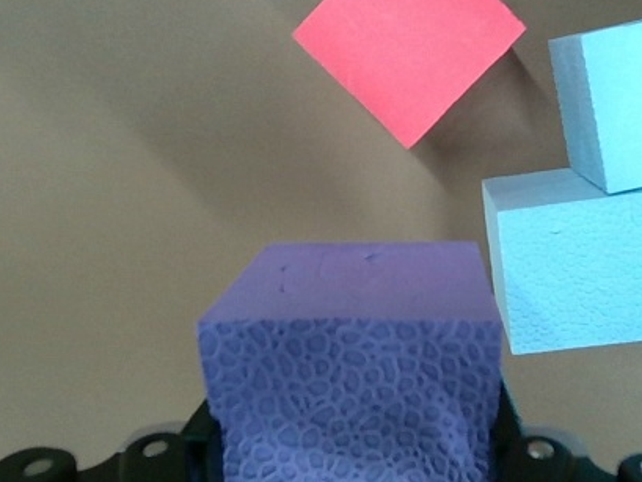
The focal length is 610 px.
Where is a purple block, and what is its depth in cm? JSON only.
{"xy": [353, 354], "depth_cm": 12.2}
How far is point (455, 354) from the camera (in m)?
0.122
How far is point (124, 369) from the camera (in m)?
0.314
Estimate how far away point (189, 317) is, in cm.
30.7
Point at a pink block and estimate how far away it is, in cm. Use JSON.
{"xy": [408, 29], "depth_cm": 21.9}
